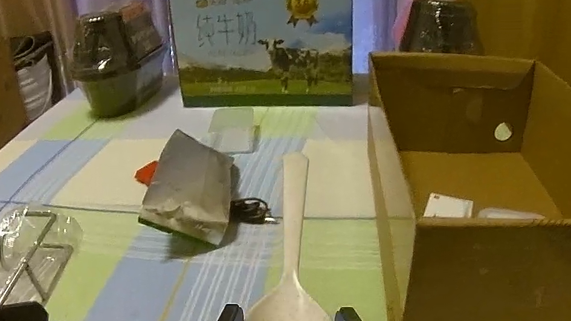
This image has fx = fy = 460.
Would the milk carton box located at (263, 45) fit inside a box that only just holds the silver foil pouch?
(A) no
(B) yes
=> A
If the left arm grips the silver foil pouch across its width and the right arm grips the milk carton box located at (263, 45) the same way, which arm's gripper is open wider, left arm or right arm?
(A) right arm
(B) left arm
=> A
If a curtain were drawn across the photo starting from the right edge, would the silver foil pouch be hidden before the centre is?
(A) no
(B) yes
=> A
